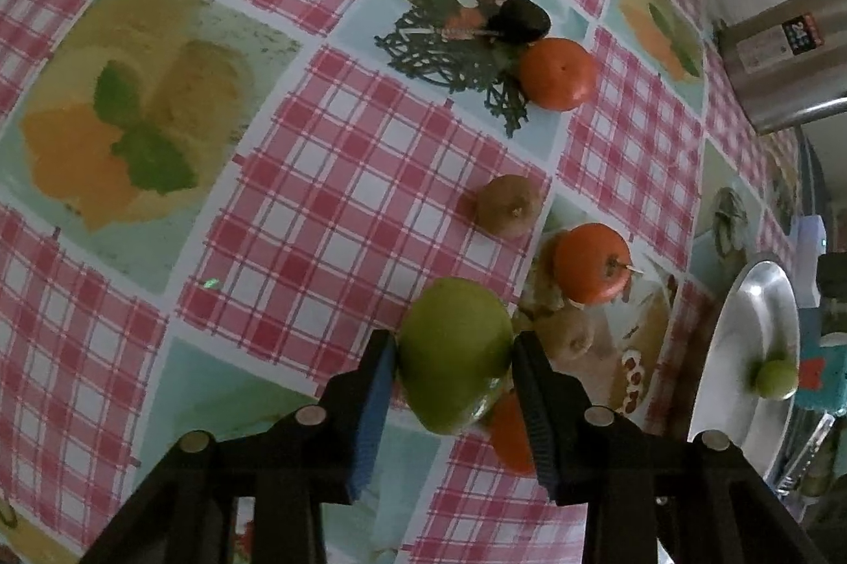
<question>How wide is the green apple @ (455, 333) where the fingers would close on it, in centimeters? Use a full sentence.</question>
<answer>To grasp the green apple @ (455, 333), the gripper must open about 3.6cm.</answer>
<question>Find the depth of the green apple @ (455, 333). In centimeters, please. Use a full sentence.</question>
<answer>Looking through the camera, the green apple @ (455, 333) is about 11.7cm away.</answer>
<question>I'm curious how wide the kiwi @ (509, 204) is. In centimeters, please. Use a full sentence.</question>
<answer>The kiwi @ (509, 204) is roughly 2.5cm across.</answer>
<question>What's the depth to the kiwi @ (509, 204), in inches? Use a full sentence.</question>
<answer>Looking through the camera, the kiwi @ (509, 204) is about 5.9in away.</answer>
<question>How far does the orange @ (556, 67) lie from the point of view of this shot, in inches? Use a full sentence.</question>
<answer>From where the picture was taken, the orange @ (556, 67) is about 6.4in away.</answer>
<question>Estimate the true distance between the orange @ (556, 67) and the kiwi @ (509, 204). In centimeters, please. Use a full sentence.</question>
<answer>The orange @ (556, 67) and the kiwi @ (509, 204) sit about 7.0cm from each other.</answer>
